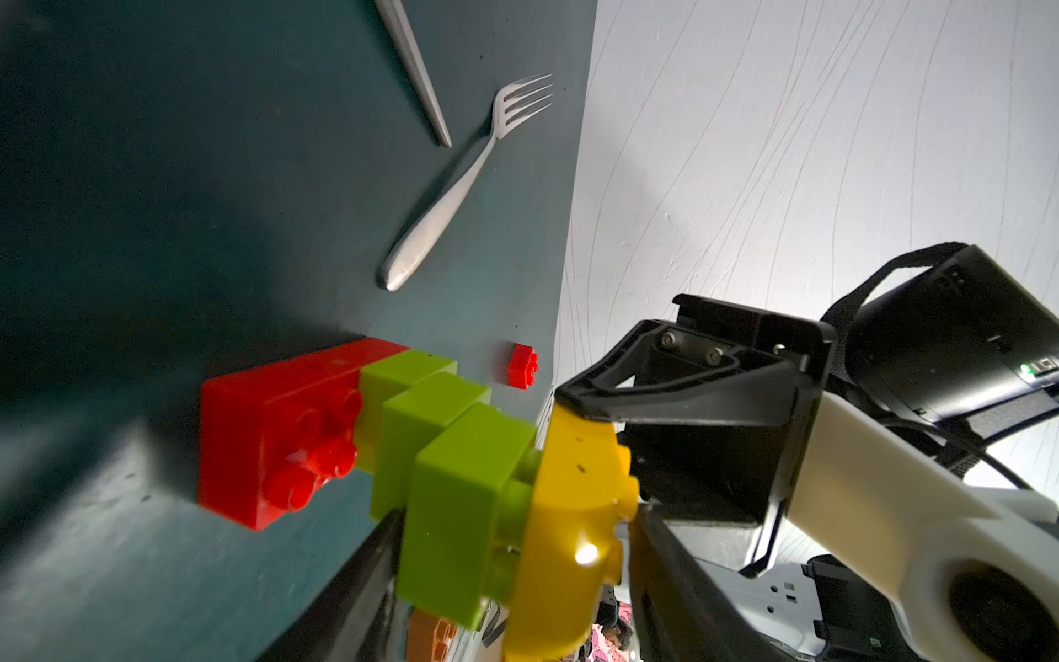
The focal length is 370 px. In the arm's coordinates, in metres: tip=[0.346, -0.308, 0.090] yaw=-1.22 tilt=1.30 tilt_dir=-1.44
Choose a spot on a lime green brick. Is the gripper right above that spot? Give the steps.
Lime green brick: pixel (469, 495)
Spot straight below the gripper: (344, 474)
Gap right in the image ≈ -0.008 m, ignoring height (the point only appears right of the landing spot because of the viewpoint)
Gap up in the image ≈ 0.027 m, ignoring height (the point only appears below the landing spot because of the viewpoint)
Image right, in the arm's axes = (cos(yaw), sin(yaw)) = (cos(-1.22), sin(-1.22)) = (0.344, -0.939)
Image up, in the arm's axes = (-sin(yaw), cos(yaw)) = (0.939, 0.344)
Move = gap right × image right + gap up × image up = -0.008 × (0.344, -0.939) + 0.027 × (0.939, 0.344) = (0.023, 0.017) m
Goal = tip + move = (0.346, -0.308) + (0.023, 0.017) = (0.369, -0.291) m
Distance to move = √(0.023² + 0.017²) = 0.029 m
Lined up (within 0.02 m)? 0.029 ≥ 0.02, so no
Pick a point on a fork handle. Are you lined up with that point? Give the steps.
Fork handle: pixel (417, 242)
Spot straight below the gripper: (344, 474)
Gap right in the image ≈ 0.088 m
Gap up in the image ≈ 0.022 m
Image right, in the arm's axes = (cos(yaw), sin(yaw)) = (cos(-1.22), sin(-1.22)) = (0.344, -0.939)
Image up, in the arm's axes = (-sin(yaw), cos(yaw)) = (0.939, 0.344)
Move = gap right × image right + gap up × image up = 0.088 × (0.344, -0.939) + 0.022 × (0.939, 0.344) = (0.051, -0.075) m
Goal = tip + move = (0.346, -0.308) + (0.051, -0.075) = (0.397, -0.383) m
Distance to move = √(0.051² + (-0.075)²) = 0.091 m
Lined up (within 0.02 m)? 0.091 ≥ 0.02, so no
